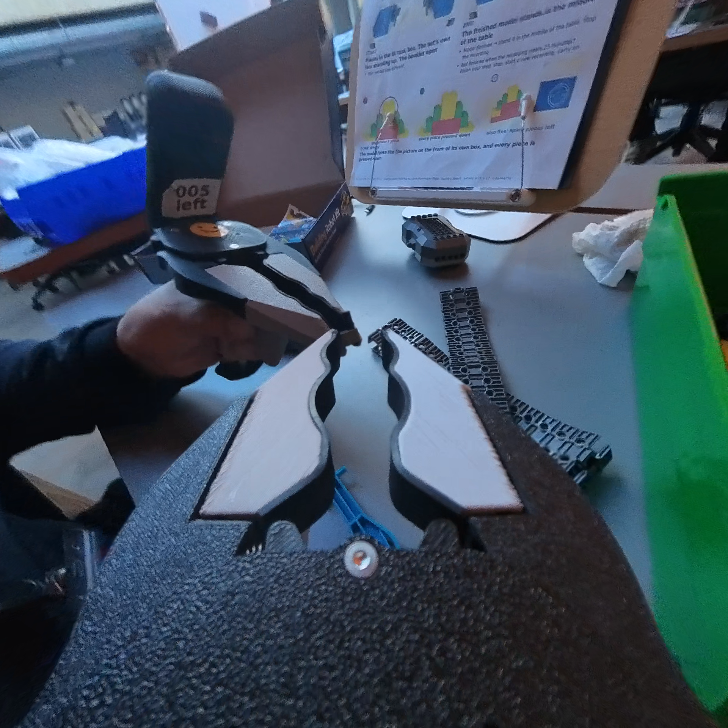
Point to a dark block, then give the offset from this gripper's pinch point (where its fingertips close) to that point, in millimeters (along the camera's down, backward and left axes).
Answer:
(435, 240), offset (-131, -206, -84)

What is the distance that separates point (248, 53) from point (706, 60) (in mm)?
1438

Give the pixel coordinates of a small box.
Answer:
(323, 232)

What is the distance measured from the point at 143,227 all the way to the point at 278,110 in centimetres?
38.2

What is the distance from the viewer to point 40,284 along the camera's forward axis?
2851 millimetres

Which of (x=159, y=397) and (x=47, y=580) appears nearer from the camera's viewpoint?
(x=47, y=580)

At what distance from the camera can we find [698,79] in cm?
101.9

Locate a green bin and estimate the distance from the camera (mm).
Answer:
[689, 355], 141 mm

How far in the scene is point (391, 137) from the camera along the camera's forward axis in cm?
40.9

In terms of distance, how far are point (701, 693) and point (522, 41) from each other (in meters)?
0.472

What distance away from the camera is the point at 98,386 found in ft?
0.836

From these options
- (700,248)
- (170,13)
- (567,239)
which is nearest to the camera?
(700,248)

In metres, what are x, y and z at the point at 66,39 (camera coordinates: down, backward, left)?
(-4.438, -4.179, 4.070)

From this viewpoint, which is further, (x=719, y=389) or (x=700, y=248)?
(x=700, y=248)

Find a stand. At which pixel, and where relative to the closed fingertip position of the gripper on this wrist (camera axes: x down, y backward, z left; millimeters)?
[472, 98], offset (-281, -186, -121)

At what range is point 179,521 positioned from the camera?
0.061m

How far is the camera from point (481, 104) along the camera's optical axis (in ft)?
1.100

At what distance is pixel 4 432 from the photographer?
0.264 meters

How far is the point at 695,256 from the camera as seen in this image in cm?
23.8

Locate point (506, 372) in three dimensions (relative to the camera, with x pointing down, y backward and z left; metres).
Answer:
(0.007, -0.260, -0.121)

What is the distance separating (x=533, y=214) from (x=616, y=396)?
0.313 m
